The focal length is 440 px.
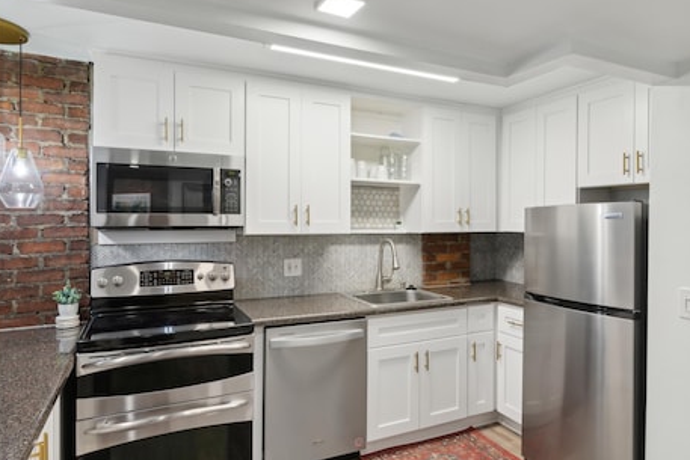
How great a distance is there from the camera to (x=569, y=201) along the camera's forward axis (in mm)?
2757

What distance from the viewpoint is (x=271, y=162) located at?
106 inches

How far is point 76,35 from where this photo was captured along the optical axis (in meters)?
2.14

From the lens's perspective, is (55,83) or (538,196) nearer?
(55,83)

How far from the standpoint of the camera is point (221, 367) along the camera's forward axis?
2.24 metres

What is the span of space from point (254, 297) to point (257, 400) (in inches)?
28.9

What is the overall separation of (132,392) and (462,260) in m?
2.55

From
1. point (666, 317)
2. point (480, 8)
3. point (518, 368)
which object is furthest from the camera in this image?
point (518, 368)

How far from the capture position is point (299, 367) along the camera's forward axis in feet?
8.02

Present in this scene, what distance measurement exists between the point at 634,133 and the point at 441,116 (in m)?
1.26

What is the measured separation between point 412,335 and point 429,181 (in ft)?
3.62

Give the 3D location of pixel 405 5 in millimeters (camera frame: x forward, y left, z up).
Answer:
(1564, -218, 800)

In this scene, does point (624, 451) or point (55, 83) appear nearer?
point (624, 451)

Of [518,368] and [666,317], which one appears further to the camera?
[518,368]

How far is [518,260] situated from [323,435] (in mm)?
2101

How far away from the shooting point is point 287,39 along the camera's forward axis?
1.70m

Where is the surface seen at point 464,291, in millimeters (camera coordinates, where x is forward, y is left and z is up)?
(3265, -895, -461)

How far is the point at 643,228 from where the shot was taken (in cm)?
205

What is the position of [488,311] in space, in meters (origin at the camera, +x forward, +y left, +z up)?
(3.03, -1.00, -0.56)

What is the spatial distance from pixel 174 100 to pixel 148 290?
1.05 m

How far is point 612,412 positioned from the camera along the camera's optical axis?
2098 mm

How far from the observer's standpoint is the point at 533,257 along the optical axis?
2.55m

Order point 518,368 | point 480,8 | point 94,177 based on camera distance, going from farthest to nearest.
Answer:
1. point 518,368
2. point 94,177
3. point 480,8
